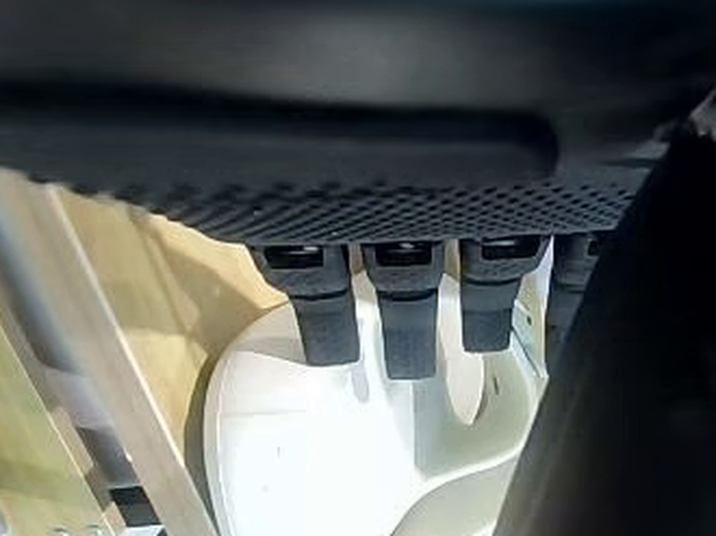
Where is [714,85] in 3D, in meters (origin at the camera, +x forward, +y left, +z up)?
(0.055, -0.031, 0.016)

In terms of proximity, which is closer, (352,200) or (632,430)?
(632,430)

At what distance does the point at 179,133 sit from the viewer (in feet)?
0.224

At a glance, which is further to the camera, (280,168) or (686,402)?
(280,168)

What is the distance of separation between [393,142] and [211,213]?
0.030 meters

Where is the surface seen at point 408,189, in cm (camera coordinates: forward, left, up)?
(7.9, -0.6, 0.9)

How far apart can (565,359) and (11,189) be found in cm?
16.1

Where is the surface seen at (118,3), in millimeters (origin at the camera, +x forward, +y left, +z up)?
(57, 19, 21)

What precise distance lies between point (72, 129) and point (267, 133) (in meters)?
0.018

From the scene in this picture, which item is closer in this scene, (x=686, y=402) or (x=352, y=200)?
(x=686, y=402)

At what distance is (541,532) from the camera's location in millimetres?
64

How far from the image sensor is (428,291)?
0.457ft

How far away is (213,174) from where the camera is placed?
0.246 feet

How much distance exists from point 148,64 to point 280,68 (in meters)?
0.012

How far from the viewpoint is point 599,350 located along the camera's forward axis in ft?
0.195

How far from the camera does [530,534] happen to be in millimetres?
66

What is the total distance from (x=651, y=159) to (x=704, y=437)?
29 millimetres

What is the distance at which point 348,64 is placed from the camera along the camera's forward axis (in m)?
0.060

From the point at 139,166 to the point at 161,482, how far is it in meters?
0.163

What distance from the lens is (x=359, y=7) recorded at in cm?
5.5

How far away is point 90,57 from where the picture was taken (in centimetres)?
6.2
